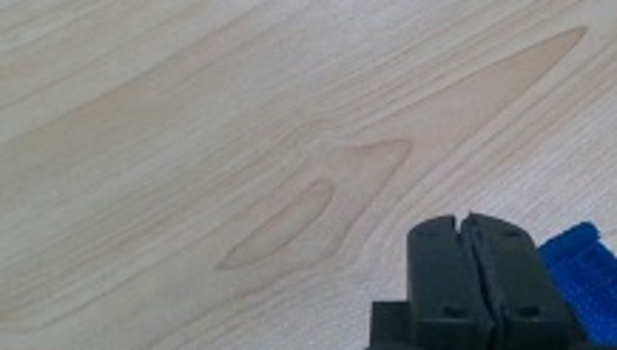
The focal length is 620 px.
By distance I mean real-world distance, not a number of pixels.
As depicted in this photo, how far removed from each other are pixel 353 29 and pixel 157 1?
6.1cm

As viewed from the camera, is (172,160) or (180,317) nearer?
(180,317)

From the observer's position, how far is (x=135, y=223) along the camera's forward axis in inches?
6.45

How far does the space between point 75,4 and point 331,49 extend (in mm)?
79

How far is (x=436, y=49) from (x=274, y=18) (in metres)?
0.050

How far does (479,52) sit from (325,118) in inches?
2.06

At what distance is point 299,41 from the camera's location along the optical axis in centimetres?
19.2

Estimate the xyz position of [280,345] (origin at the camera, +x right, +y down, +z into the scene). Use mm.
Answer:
(-6, 40, 145)

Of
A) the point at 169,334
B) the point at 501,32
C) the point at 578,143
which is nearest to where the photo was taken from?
the point at 169,334

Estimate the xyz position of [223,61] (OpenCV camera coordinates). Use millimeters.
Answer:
(-24, -33, 190)

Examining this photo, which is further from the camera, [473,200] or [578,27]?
[578,27]

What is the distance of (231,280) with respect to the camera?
15.4 centimetres

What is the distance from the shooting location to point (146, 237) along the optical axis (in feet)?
0.531

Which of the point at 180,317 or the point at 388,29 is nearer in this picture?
the point at 180,317

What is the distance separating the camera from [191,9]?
0.200 m

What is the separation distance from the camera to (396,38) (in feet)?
0.628

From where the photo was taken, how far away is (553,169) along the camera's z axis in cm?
16.5

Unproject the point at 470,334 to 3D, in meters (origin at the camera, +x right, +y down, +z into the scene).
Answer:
(0.021, 0.020, 0.076)

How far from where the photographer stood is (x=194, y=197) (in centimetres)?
16.7

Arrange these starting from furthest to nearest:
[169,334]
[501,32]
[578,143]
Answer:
[501,32] → [578,143] → [169,334]

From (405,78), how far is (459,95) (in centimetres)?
1.7

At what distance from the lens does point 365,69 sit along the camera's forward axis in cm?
18.6

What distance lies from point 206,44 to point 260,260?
7.2cm
